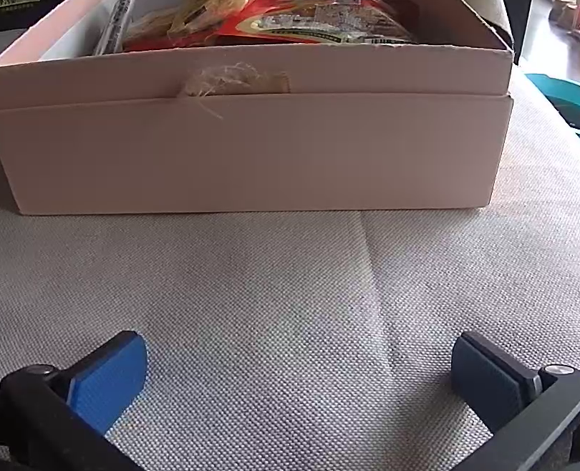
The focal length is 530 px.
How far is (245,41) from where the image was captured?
0.718 ft

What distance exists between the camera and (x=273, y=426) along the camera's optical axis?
14.0 centimetres

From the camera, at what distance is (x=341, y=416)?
0.466 ft

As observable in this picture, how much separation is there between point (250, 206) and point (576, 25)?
2794 millimetres

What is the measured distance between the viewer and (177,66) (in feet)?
0.56

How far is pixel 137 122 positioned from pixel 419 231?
0.368 ft

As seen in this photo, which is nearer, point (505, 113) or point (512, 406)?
point (512, 406)

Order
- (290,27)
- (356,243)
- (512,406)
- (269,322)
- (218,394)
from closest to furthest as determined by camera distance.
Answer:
(512,406), (218,394), (269,322), (356,243), (290,27)

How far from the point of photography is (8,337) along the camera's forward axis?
16.1cm

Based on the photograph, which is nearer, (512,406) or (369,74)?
(512,406)

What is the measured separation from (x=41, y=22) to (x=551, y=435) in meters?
0.24

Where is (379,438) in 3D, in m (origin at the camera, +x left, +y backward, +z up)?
(-0.024, -0.136, -0.055)

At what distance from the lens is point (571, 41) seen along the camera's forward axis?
7.504 feet

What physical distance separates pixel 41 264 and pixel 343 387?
4.78 inches

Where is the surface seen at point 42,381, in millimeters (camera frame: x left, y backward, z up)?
(44, -85, -26)

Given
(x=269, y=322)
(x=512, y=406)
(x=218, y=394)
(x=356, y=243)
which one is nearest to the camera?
(x=512, y=406)

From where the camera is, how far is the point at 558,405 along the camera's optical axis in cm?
7.6

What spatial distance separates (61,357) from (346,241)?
0.11m

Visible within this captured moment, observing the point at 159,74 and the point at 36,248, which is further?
the point at 36,248

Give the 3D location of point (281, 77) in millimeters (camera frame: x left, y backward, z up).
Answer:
(3, -173, 53)

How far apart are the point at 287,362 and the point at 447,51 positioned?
0.11m

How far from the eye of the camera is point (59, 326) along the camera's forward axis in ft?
0.55

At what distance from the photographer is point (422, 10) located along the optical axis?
281 mm
